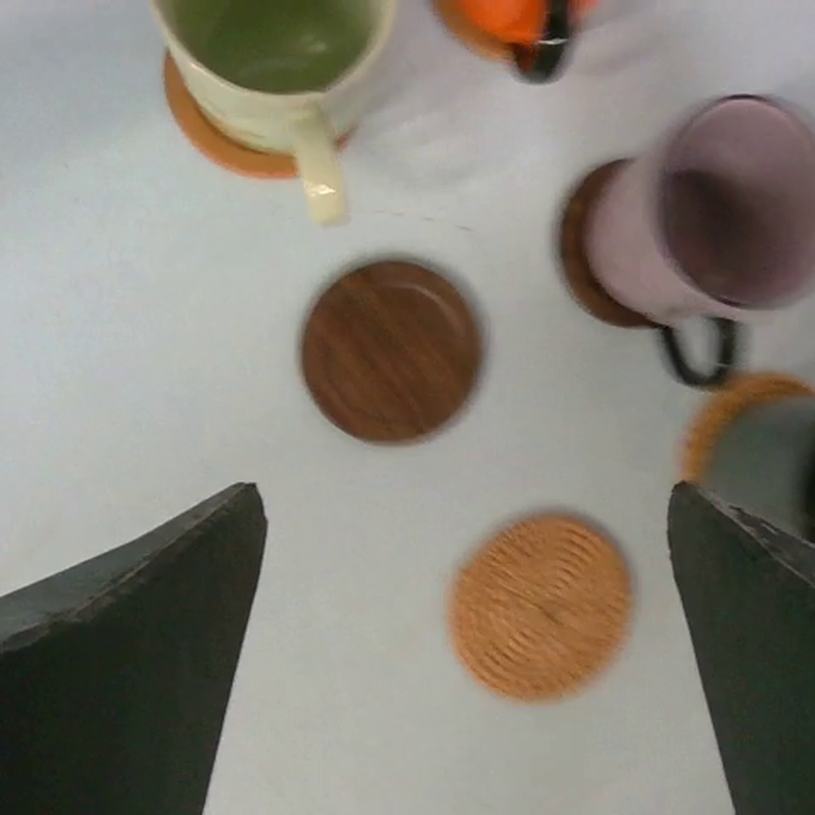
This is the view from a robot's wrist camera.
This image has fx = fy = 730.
Question: What's the fingertip-to-target distance if the target is the orange-brown coaster at x=539, y=612?
Answer: Approximately 260 millimetres.

